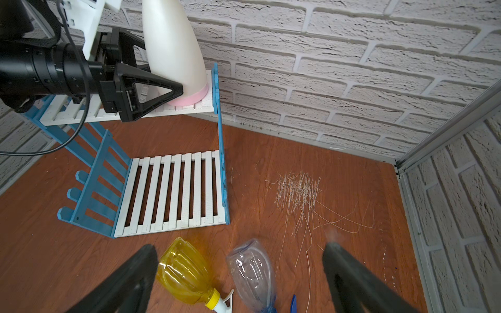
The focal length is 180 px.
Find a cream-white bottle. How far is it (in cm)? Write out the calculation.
Pixel: (173, 49)
Edge pixels: (147, 58), (197, 43)
Apparent size = √((197 − 147)² + (58 − 43)²) = 52 px
Actual size ≈ 7.4 cm
Depth = focal length × actual size ÷ apparent size = 180 × 7.4 ÷ 52 = 25.6 cm
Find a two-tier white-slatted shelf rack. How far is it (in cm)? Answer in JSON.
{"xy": [110, 216], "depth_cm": 43.2}
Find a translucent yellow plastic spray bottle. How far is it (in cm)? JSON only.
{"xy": [183, 272], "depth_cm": 34.6}
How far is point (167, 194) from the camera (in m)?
0.503
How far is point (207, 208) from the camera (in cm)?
47.7
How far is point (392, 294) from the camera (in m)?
0.062
